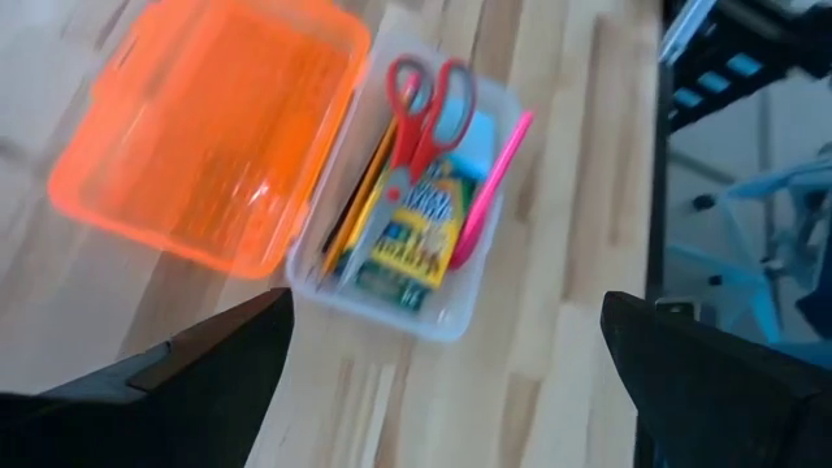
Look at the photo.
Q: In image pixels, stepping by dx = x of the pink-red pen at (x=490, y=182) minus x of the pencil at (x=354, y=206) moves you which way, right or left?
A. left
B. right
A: B
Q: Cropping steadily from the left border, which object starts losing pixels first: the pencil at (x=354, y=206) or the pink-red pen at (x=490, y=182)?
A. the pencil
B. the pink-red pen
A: A
